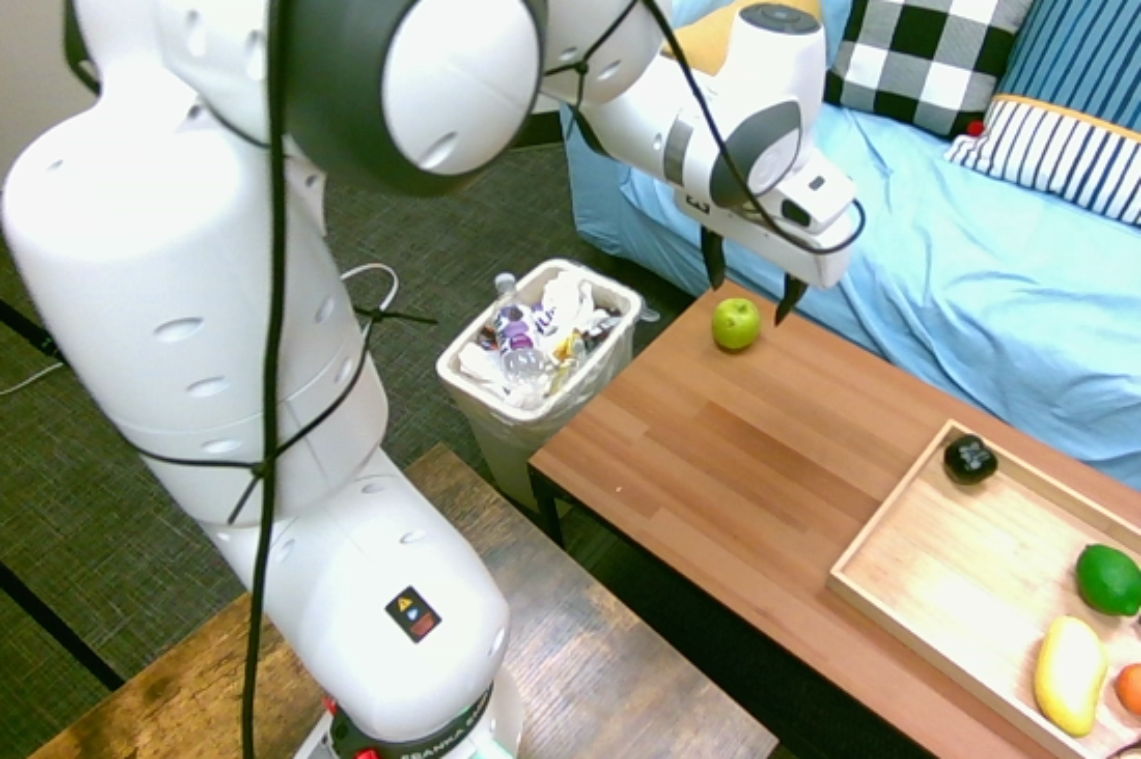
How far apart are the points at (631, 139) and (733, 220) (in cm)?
19.7
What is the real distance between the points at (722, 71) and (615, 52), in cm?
22.9
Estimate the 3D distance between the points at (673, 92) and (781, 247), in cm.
22.1
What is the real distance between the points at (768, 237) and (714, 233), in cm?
8.5
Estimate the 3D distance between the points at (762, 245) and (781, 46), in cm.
23.1
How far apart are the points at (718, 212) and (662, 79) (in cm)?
21.0
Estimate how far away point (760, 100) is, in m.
0.654
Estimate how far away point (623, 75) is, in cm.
47.3
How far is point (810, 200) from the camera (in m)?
0.750
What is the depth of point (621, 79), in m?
0.476
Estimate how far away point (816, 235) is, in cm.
76.3
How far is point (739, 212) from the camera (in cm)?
83.3
